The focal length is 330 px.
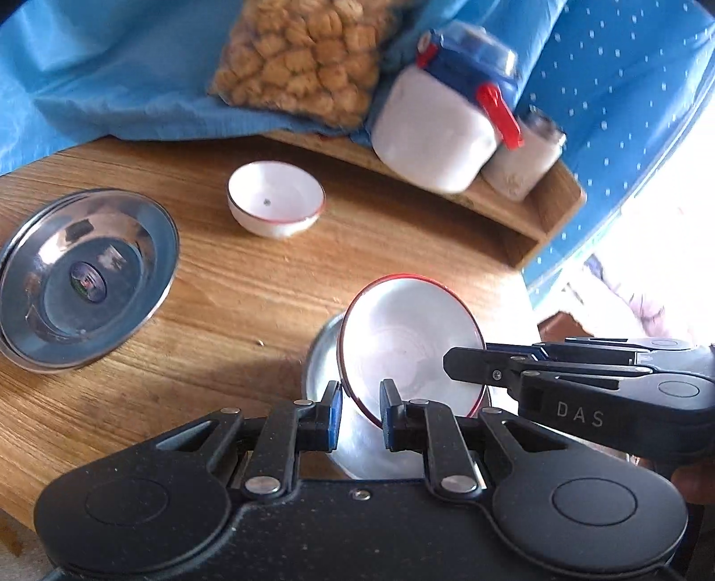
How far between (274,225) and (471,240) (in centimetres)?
25.7

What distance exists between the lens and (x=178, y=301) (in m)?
0.22

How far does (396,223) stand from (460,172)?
106mm

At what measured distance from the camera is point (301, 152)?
0.38 meters

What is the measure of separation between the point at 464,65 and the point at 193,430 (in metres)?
0.29

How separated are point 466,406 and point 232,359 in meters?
0.15

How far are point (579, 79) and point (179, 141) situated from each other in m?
0.50

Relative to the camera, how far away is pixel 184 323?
0.706ft

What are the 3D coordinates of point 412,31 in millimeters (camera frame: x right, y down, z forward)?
(46, -247, 218)

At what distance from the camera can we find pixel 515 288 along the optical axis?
1.248ft

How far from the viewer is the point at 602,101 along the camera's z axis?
0.28 meters

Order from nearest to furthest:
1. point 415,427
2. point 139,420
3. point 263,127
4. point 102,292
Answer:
point 415,427 → point 139,420 → point 102,292 → point 263,127

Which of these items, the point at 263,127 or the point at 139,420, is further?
the point at 263,127

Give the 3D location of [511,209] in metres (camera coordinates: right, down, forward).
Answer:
(0.176, -0.115, 0.349)

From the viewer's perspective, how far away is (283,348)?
0.770 feet

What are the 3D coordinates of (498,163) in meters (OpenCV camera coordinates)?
(0.160, -0.170, 0.340)

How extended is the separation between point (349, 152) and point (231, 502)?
30.9 centimetres

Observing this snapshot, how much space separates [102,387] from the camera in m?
0.17

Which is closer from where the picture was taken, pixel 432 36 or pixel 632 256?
pixel 432 36

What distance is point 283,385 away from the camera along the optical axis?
219mm

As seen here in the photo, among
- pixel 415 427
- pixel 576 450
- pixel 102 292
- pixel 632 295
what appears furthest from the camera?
pixel 632 295

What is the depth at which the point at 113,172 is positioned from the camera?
0.859ft

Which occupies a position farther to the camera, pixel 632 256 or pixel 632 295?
pixel 632 256
